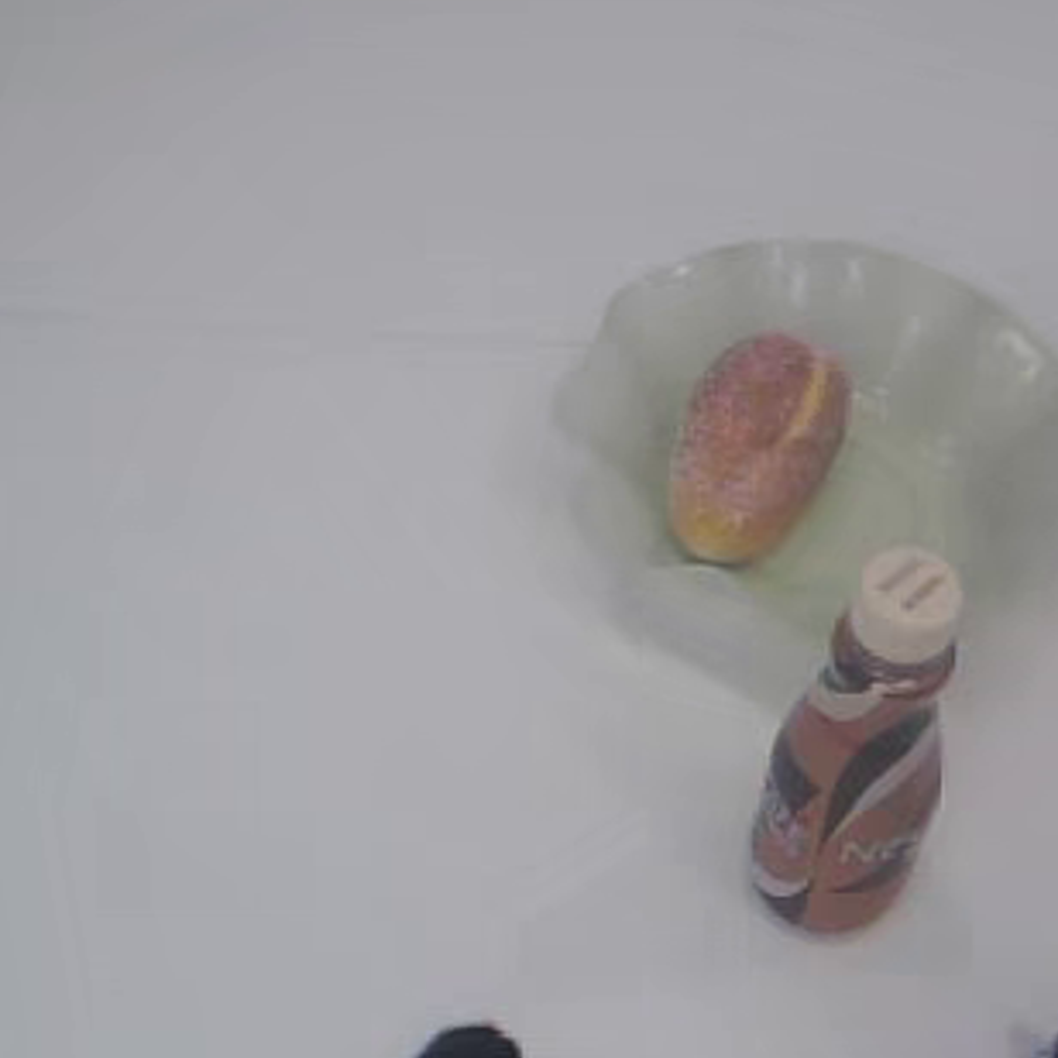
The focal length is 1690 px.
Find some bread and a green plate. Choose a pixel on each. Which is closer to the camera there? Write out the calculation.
Bread: pixel (757, 448), depth ≈ 66.0 cm
Green plate: pixel (980, 413), depth ≈ 73.0 cm
Compare the depths: 66.0 < 73.0
Closer to the camera: bread
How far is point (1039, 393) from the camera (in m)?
0.712
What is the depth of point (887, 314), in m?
0.741
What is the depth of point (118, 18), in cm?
85.3
